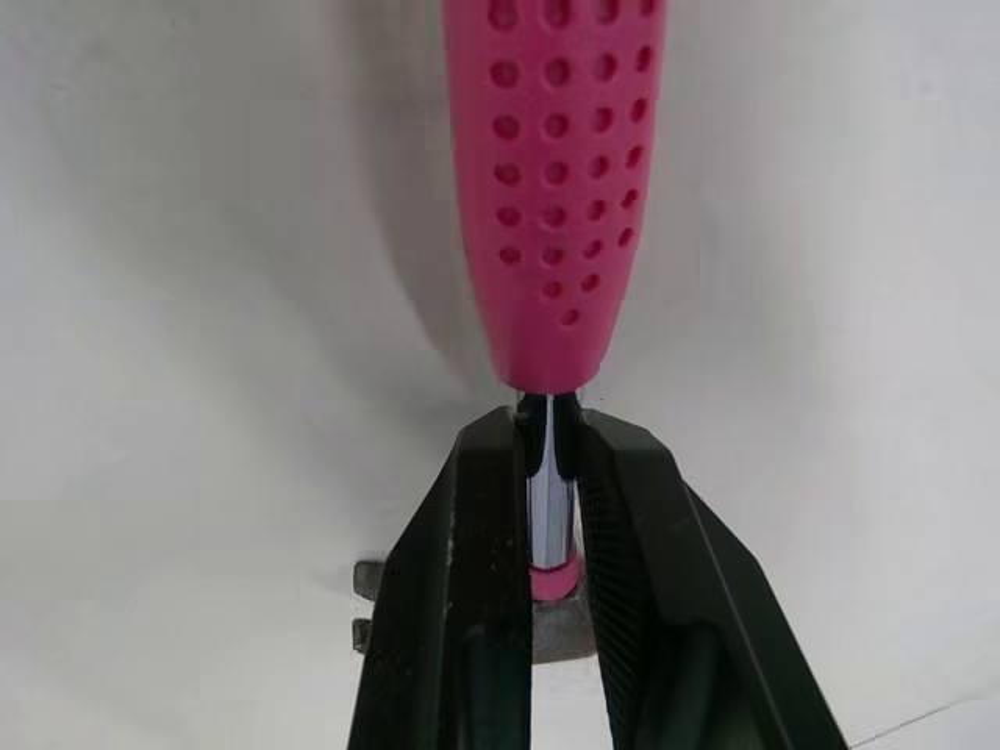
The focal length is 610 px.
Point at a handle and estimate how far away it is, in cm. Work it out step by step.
Location: (553, 186)
Opposite edges: (458, 197), (646, 197)
Size in the image = 646 - 458 = 188 px
True size ≈ 2.1 cm
Depth = focal length × true size / size in the image = 610 × 2.1 / 188 = 6.8 cm
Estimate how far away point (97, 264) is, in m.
0.081
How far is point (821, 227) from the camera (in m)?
0.094
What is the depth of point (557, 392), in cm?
8.8
